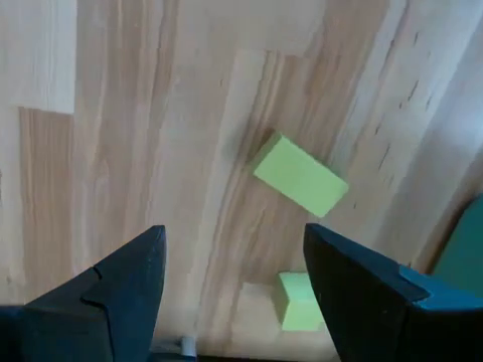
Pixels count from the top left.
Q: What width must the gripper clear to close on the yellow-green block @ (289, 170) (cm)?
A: 2.9 cm
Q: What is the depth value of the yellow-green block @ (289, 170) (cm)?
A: 20.7 cm
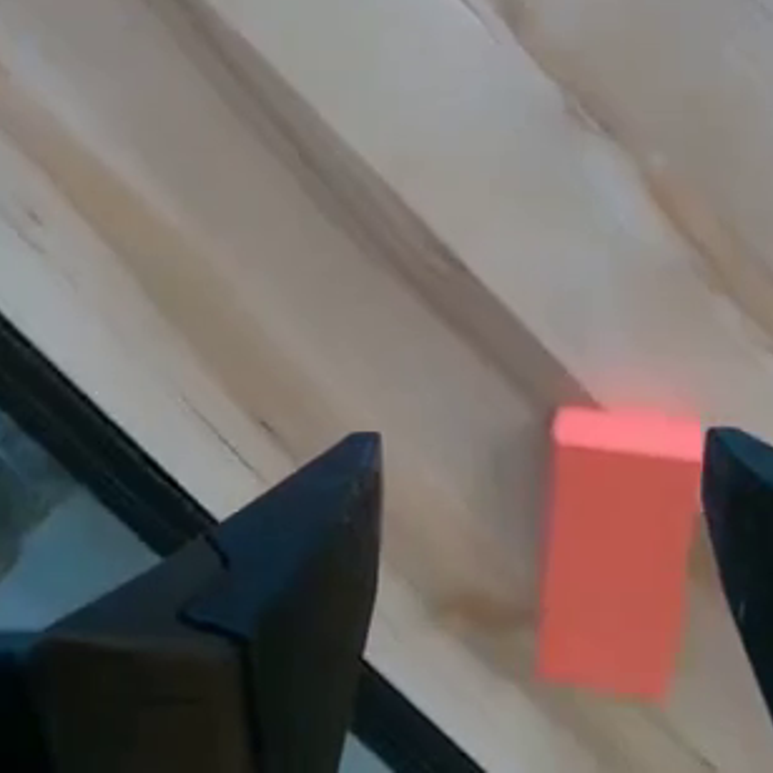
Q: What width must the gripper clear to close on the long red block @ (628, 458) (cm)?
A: 2.8 cm
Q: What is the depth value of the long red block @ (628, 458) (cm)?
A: 16.2 cm
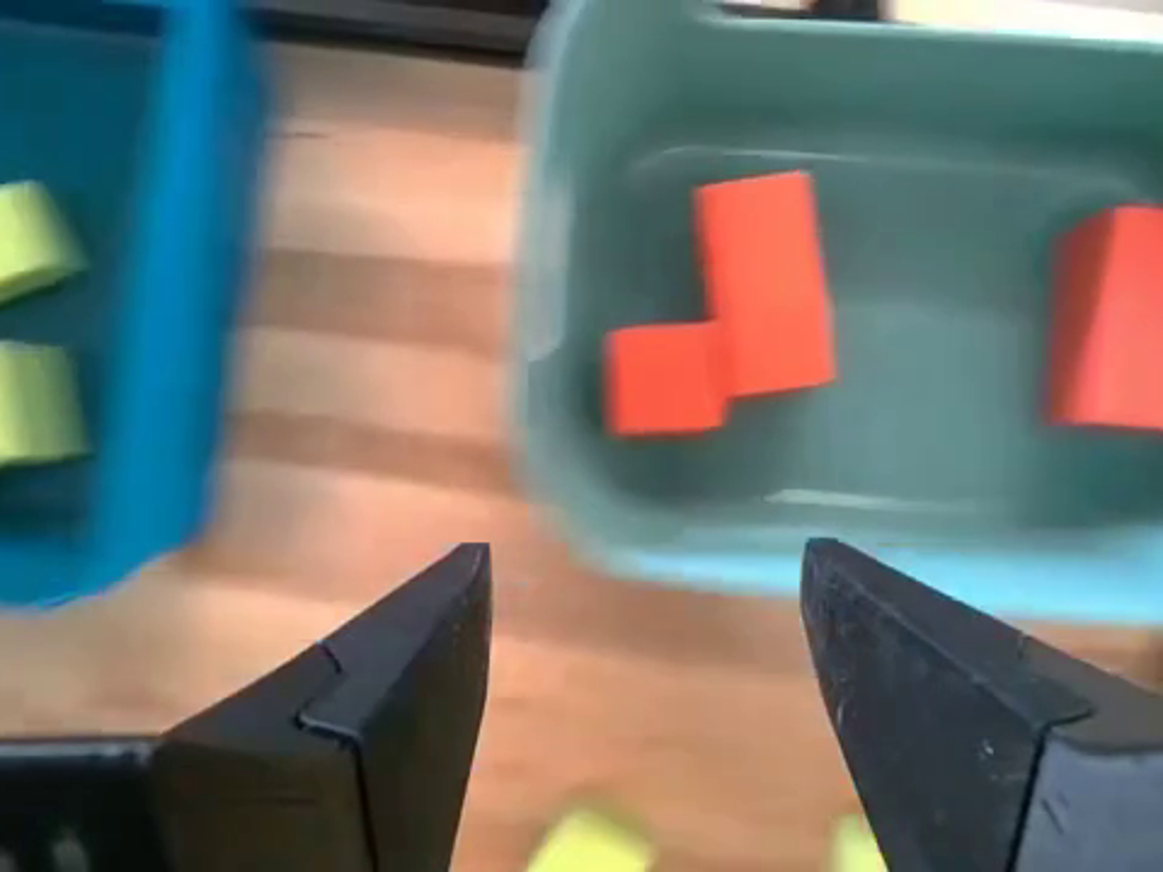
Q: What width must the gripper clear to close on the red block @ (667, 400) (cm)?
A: 3.1 cm
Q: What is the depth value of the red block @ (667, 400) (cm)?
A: 22.2 cm
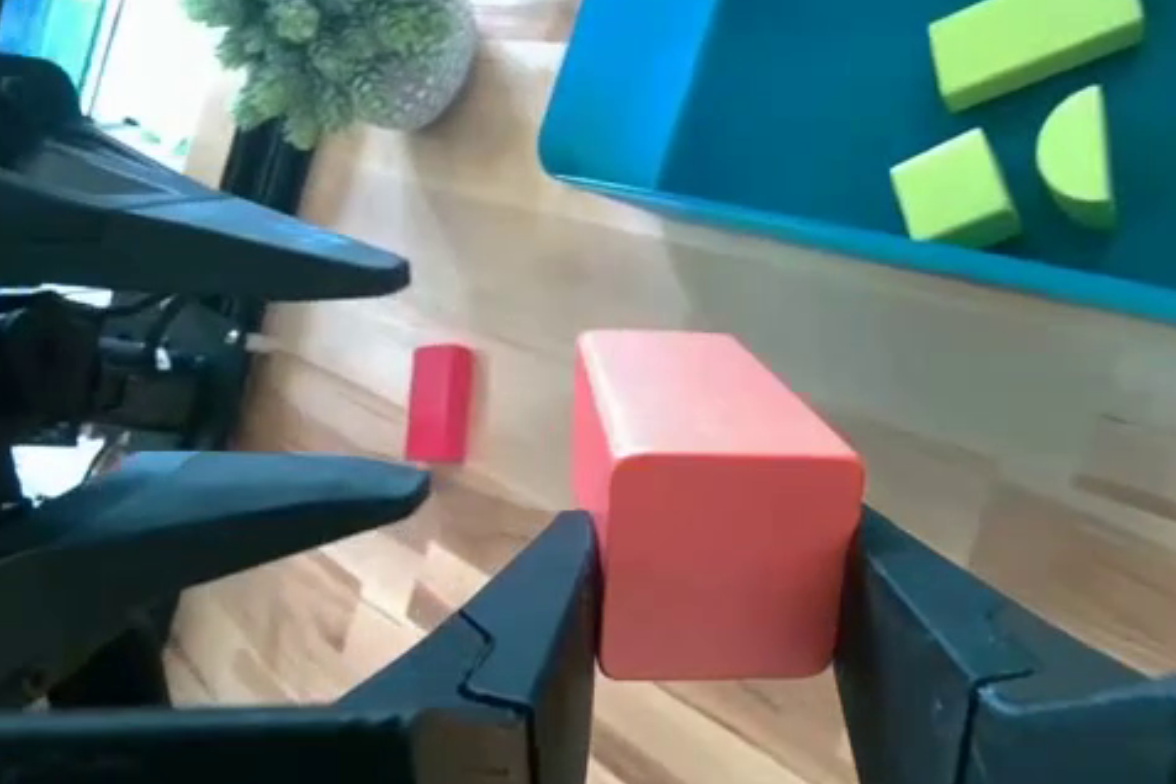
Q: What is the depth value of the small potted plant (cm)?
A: 36.8 cm
